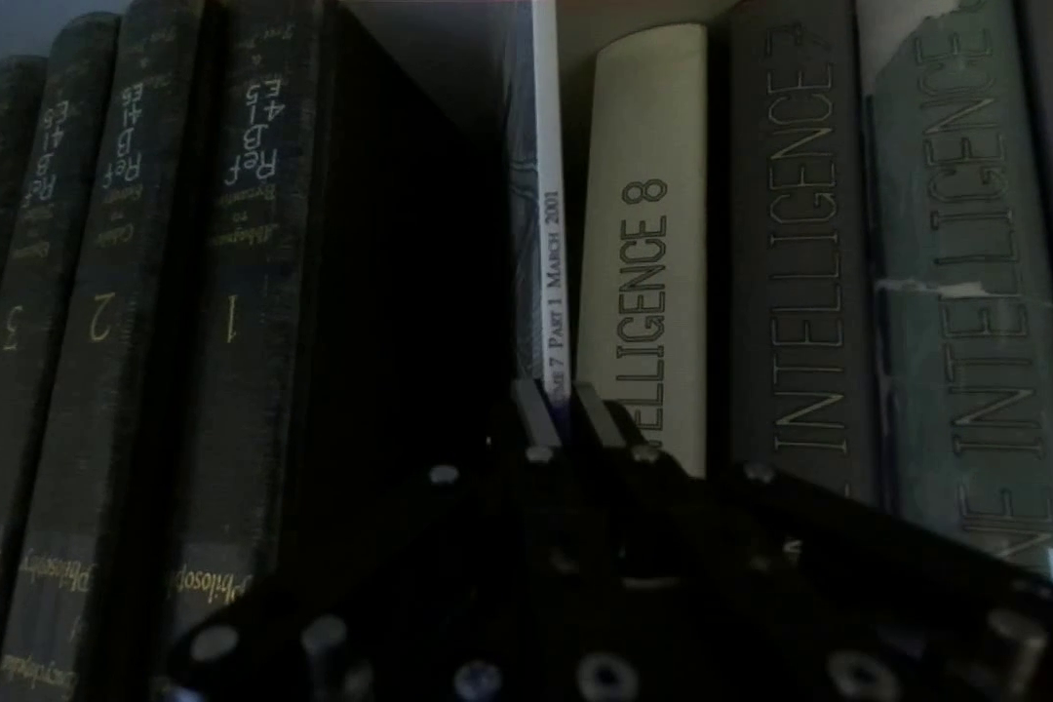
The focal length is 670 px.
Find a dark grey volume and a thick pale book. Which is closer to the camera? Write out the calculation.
Dark grey volume: pixel (804, 427), depth ≈ 19.4 cm
Thick pale book: pixel (644, 252), depth ≈ 23.3 cm
Compare the depths: 19.4 < 23.3
Closer: dark grey volume
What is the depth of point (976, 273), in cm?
18.3
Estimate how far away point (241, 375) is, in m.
0.203
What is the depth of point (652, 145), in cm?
24.1
